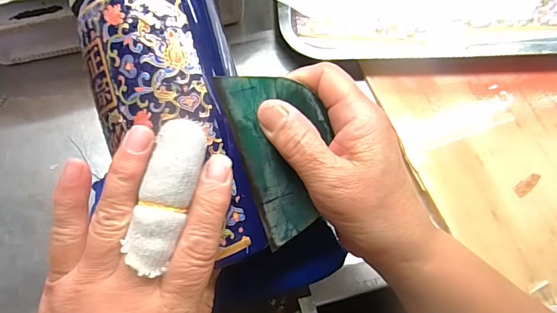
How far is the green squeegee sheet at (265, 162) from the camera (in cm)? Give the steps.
Endpoints: (218, 76), (276, 249)
Physical size: about 10.4 cm
Size in the image = sqrt((276 - 218)^2 + (249 - 76)^2) = 182 px
Focal length: about 400 px
Depth = focal length * physical size / size in the image = 400 * 10.4 / 182 = 22.9 cm
